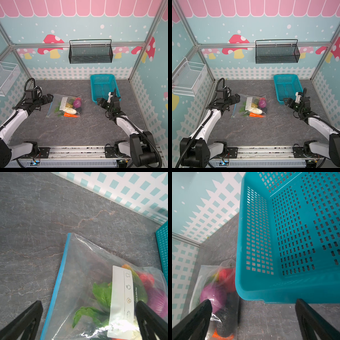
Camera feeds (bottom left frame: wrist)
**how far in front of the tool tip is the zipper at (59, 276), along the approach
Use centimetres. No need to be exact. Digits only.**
13

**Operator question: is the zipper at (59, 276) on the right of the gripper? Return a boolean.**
False

